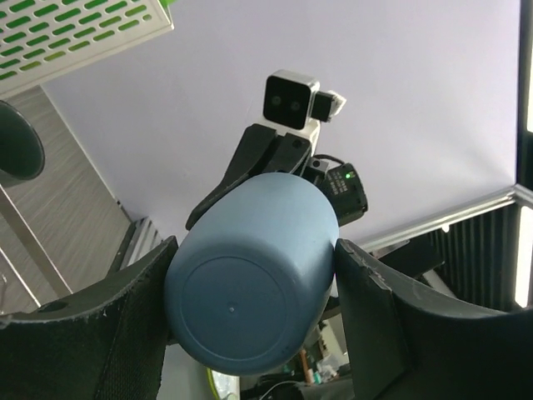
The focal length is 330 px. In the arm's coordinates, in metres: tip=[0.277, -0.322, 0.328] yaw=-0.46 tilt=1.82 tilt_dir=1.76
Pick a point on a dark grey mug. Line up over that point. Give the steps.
Dark grey mug: pixel (21, 146)
Spot straight below the gripper: (260, 241)
Gap right in the picture ≈ -0.138 m
Gap up in the picture ≈ 0.227 m
Picture right, in the arm's axes = (cos(yaw), sin(yaw)) = (cos(-0.46), sin(-0.46)) = (0.896, -0.444)
Picture up, in the arm's axes = (-sin(yaw), cos(yaw)) = (0.444, 0.896)
Move = gap right · picture right + gap up · picture up = -0.138 · (0.896, -0.444) + 0.227 · (0.444, 0.896) = (-0.023, 0.265) m
Goal = tip + move = (0.277, -0.322) + (-0.023, 0.265) = (0.254, -0.057) m
Length of the move = √((-0.023)² + 0.265²) = 0.266 m
Lined up before the move (within 0.02 m)? 0.266 ≥ 0.02, so no
